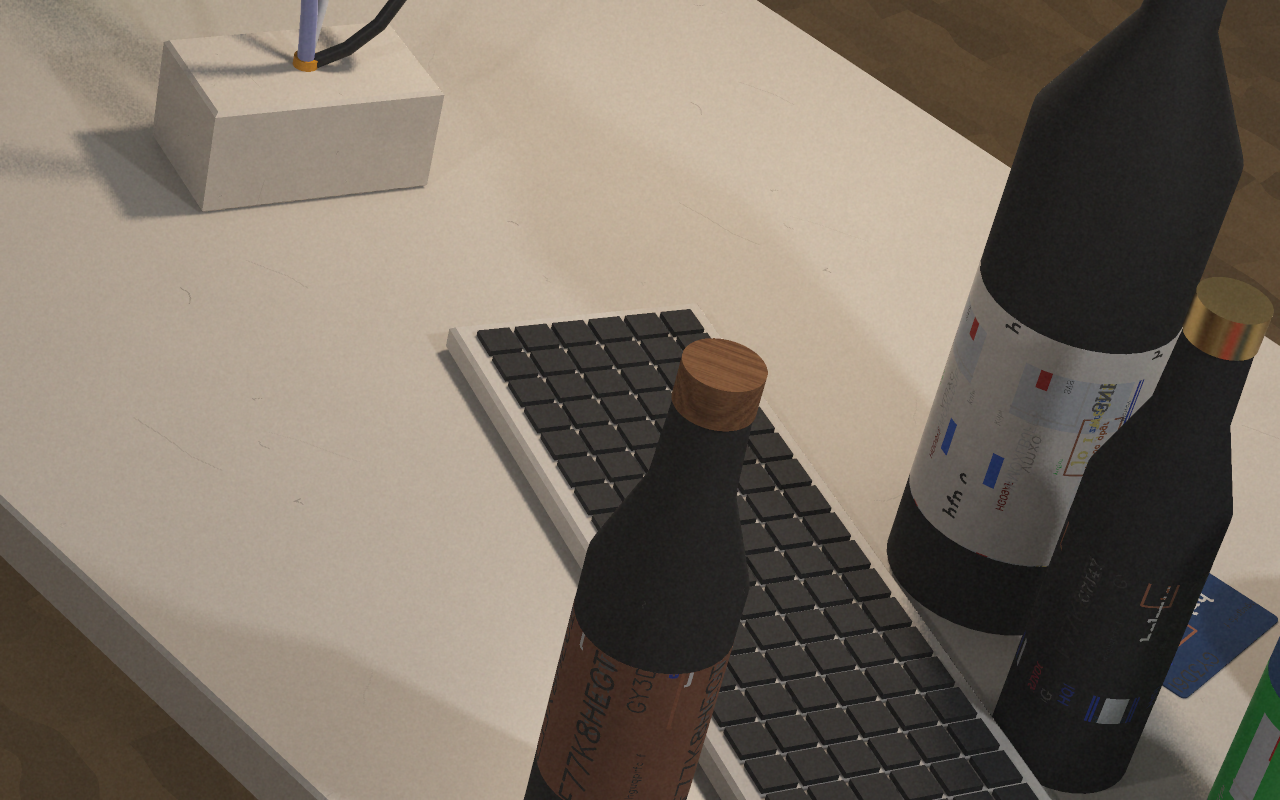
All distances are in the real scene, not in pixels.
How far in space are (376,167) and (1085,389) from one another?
0.41 metres

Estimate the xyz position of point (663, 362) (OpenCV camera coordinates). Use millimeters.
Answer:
(11, -17, 1378)

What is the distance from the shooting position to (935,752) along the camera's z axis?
1.20 meters

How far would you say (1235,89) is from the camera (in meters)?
3.48

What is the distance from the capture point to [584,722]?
107.6cm

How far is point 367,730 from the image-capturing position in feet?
3.83

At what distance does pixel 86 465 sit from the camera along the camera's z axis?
1.26 meters

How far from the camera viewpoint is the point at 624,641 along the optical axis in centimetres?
104.8

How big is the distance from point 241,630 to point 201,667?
28mm

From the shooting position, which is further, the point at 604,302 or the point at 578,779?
the point at 604,302

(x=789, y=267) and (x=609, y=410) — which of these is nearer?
(x=609, y=410)

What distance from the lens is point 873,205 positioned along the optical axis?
1.55 meters

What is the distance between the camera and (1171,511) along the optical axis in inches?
44.74

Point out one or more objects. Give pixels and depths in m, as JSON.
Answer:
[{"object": "keyboard", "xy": [817, 585], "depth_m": 1.268}]

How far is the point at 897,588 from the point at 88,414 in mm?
359

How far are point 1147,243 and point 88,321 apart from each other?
48.0cm

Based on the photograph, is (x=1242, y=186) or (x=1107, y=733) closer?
(x=1107, y=733)

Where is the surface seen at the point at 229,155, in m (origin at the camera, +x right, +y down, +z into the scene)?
(-0.195, -0.116, 1.408)
